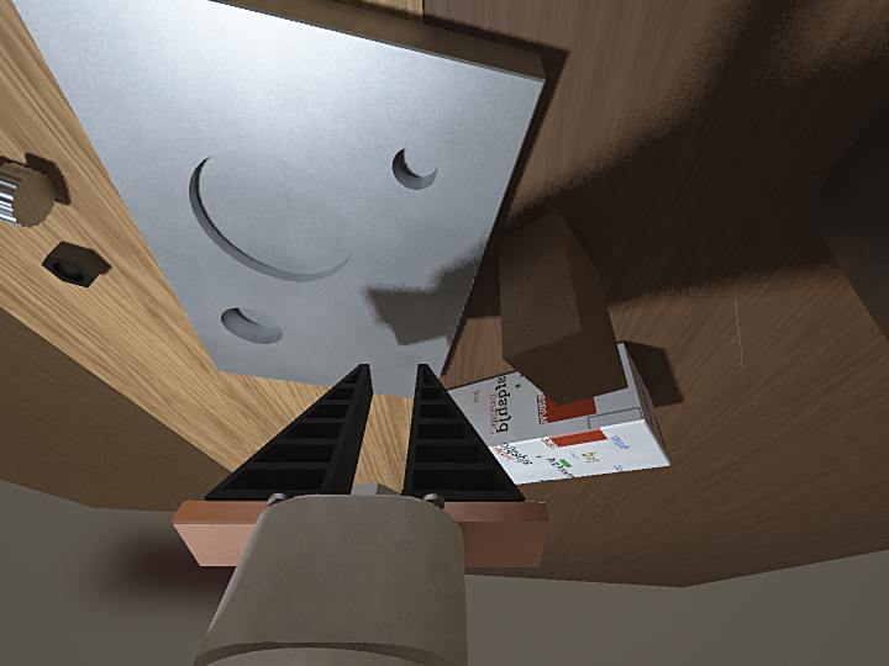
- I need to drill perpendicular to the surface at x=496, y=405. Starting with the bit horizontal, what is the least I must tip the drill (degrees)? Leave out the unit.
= 0
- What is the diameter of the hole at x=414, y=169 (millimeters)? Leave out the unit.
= 12
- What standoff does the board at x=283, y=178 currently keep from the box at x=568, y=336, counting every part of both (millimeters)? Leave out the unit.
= 7
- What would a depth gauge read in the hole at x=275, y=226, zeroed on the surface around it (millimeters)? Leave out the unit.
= 4
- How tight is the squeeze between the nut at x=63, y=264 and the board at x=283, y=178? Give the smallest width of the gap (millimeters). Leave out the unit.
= 38
